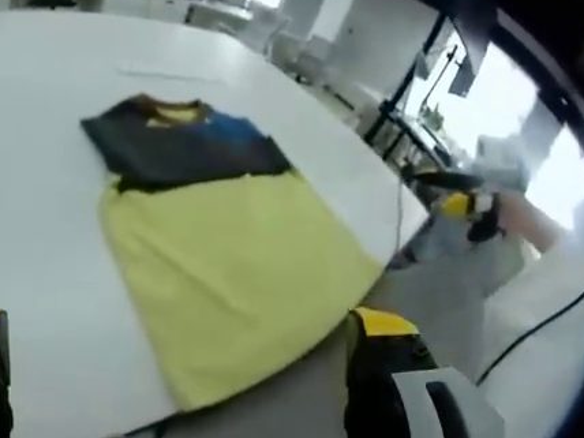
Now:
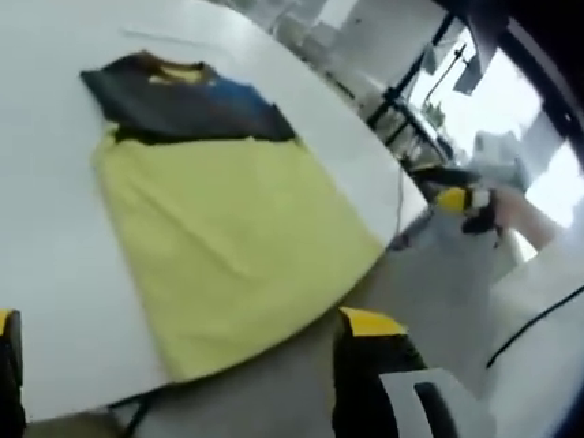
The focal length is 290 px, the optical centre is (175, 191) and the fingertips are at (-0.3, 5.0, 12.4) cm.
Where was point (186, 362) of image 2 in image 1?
[192, 393]
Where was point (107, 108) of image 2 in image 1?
[109, 158]
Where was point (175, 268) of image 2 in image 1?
[178, 310]
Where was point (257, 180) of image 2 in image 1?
[253, 216]
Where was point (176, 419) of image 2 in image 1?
out of view
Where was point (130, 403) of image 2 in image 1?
[144, 433]
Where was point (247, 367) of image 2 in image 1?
[249, 395]
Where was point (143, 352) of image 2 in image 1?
[152, 385]
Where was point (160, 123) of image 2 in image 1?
[160, 169]
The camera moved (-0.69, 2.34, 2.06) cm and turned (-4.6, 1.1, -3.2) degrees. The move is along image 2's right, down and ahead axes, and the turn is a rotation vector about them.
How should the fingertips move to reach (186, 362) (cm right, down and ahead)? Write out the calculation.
In image 1: (192, 393)
Lens distortion: too large to triangulate
Depth ≈ 18.3 cm
Right of the camera ≈ 0.8 cm
Down from the camera ≈ 12.3 cm
From the fingertips = (right, down, depth) - fingertips = (0.8, 12.3, 18.3) - (-0.3, 5.0, 12.4) = (1.1, 7.3, 5.9) cm
If I closed now, would that point be between the fingertips? no
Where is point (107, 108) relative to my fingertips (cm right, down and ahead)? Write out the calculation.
In image 1: (109, 158)
Lens distortion: too large to triangulate
Depth ≈ 32.6 cm
Right of the camera ≈ -8.1 cm
Down from the camera ≈ -9.9 cm
From the fingertips = (right, down, depth) - fingertips = (-8.1, -9.9, 32.6) - (-0.3, 5.0, 12.4) = (-7.8, -14.9, 20.2) cm
If I closed now, would that point be between the fingertips? no
